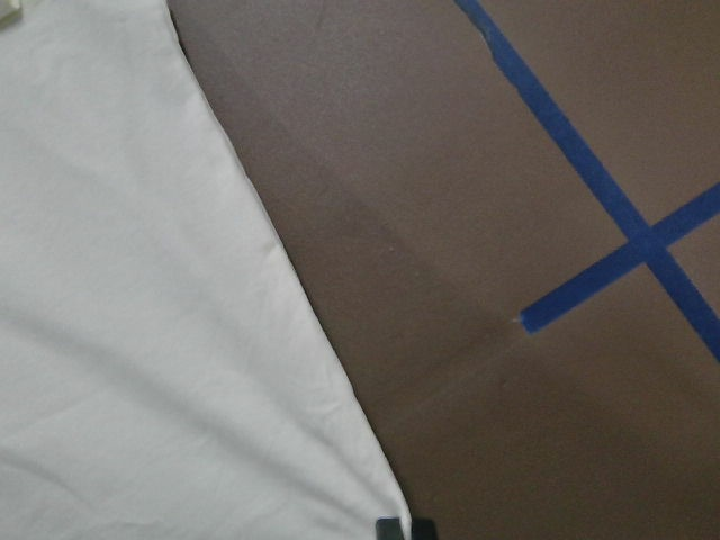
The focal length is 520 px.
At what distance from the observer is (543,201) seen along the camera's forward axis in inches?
8.52

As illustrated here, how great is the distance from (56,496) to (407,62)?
0.797 feet

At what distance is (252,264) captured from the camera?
0.224 m

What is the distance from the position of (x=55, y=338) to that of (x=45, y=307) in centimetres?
1.5

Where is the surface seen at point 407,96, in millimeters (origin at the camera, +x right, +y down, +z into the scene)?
(20, -76, 229)

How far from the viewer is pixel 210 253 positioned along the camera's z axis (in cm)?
22.6

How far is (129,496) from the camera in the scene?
0.219 metres

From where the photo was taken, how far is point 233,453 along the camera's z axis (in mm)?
212

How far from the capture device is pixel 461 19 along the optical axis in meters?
0.230

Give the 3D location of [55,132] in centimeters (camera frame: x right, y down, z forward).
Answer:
(-14.5, -6.4, 24.6)

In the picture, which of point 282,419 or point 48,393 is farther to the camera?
point 48,393

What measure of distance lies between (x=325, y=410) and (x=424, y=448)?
1.71 inches

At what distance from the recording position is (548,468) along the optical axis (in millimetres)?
204

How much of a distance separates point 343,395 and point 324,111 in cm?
12.4

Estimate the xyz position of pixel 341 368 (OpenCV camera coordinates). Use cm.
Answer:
(-0.8, 4.1, 21.3)

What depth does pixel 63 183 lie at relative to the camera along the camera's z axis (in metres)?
0.241

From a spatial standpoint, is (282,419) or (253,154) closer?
(282,419)

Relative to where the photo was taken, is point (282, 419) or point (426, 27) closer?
point (282, 419)

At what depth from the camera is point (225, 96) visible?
23.9cm

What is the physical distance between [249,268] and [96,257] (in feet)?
0.236

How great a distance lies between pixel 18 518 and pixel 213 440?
0.095m
